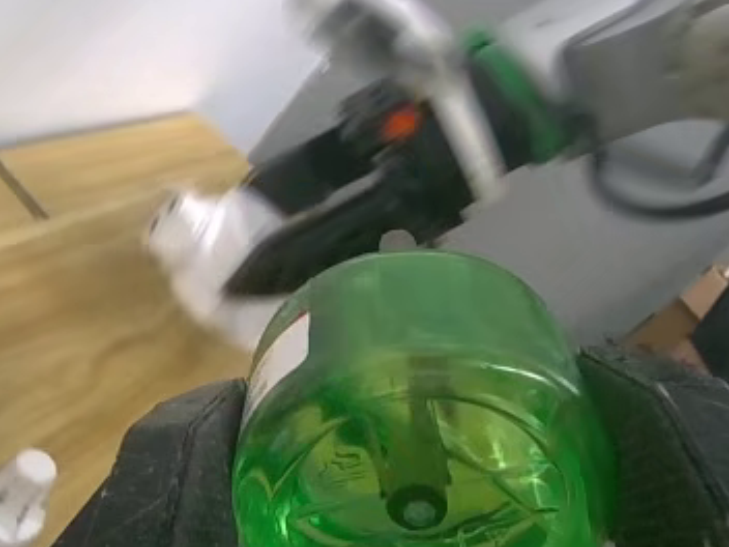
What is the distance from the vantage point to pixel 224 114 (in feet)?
2.067

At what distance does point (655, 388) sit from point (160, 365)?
0.309m

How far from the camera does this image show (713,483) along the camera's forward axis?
0.223 feet

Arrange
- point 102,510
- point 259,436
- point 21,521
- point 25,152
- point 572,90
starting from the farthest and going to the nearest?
1. point 25,152
2. point 572,90
3. point 21,521
4. point 259,436
5. point 102,510

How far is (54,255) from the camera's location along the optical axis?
37.9 centimetres

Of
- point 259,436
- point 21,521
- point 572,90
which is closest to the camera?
point 259,436

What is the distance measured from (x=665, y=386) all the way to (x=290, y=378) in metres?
0.041

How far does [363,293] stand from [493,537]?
34 millimetres

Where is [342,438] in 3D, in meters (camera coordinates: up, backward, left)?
(-0.019, -0.091, 0.003)

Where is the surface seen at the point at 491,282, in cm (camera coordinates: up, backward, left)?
(-0.1, -10.9, -1.7)

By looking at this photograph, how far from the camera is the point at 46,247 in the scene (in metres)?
0.380

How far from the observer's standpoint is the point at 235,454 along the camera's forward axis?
0.095 m

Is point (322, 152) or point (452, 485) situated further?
point (322, 152)

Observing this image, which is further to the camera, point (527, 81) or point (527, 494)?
point (527, 81)

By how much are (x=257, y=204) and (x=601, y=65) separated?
0.455 ft

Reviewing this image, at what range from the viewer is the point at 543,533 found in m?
0.094

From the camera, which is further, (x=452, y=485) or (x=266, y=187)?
(x=266, y=187)

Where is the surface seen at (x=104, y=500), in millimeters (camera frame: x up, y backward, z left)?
(-21, -73, 24)

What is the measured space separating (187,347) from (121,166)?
0.139 meters

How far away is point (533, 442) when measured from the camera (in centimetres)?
9.0

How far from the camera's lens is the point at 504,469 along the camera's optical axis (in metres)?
0.092

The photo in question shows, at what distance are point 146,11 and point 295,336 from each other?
38.0 cm

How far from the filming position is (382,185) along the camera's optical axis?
29.3 centimetres
